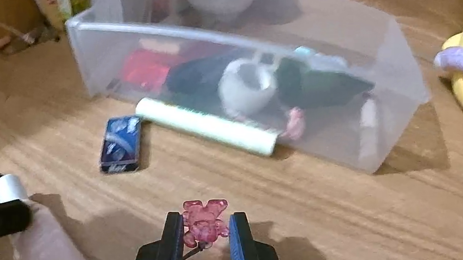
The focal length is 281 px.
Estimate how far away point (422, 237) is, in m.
0.135
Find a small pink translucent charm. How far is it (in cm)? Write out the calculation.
Location: (203, 217)
Opposite edges: (205, 203), (206, 247)
Apparent size = √((206 - 205)² + (247 - 203)²) = 44 px
Actual size ≈ 2.1 cm
Distance from the camera = focal length × actual size / apparent size = 281 × 2.1 / 44 = 13.4 cm
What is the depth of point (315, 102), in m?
0.155
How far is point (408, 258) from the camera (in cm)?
12.8
